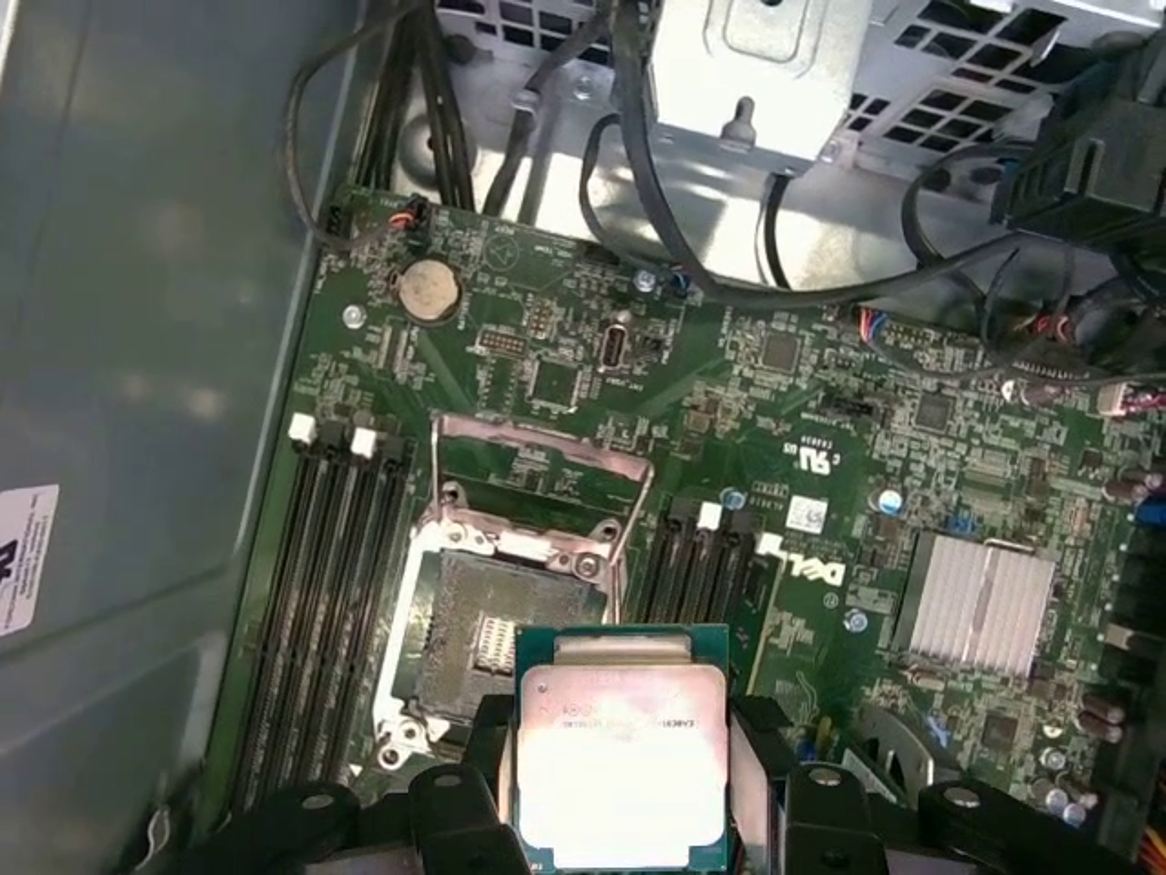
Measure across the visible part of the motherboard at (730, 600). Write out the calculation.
Actual span ≈ 30.4 cm
Edge pixels: (264, 500), (1095, 679)
Span in pixels = sqrt((1095 - 264)^2 + (679 - 500)^2) = 850 px
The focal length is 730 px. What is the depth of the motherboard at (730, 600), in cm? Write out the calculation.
Distance = focal length * actual span / span in pixels = 730 * 30.4 / 850 = 26.1 cm
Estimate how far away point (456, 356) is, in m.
0.251
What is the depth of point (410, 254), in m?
0.249
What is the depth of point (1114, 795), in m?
0.255
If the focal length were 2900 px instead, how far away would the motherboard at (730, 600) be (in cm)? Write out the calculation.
Distance = focal length * actual span / span in pixels = 2900 * 30.4 / 850 = 103.7 cm
